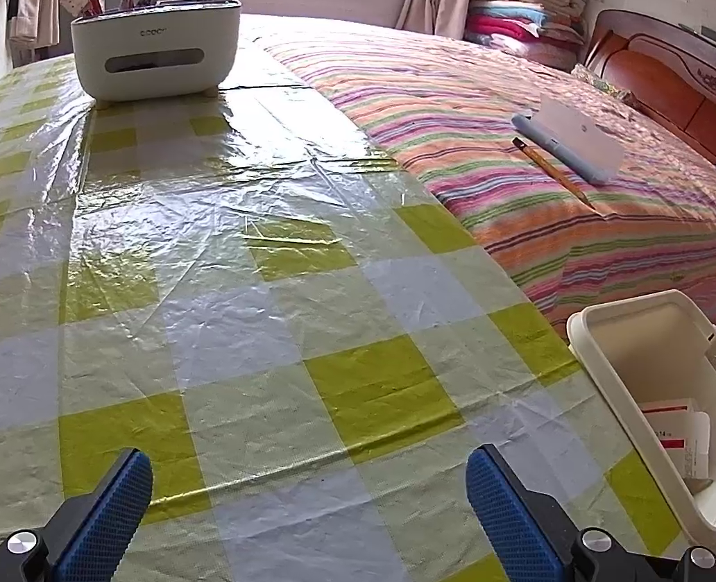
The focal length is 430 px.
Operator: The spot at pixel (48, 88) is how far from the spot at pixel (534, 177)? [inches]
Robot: 27.7in
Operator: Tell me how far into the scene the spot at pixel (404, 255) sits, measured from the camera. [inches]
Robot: 10.6in
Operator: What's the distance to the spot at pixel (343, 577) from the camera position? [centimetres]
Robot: 12.2cm
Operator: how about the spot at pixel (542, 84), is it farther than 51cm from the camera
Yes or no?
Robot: yes
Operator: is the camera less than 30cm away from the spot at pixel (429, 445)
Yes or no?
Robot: yes
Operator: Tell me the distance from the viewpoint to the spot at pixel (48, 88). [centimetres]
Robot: 49.4cm
